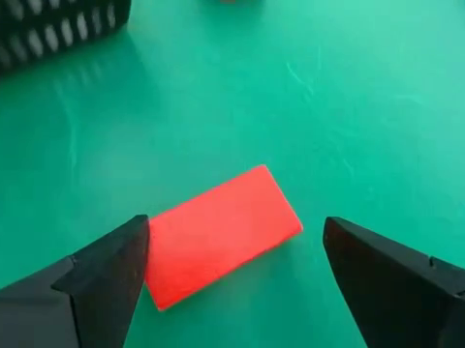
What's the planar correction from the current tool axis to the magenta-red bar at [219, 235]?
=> Left: 0.6 cm / down: 0.1 cm
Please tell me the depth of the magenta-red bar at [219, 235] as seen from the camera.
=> 10.7 cm
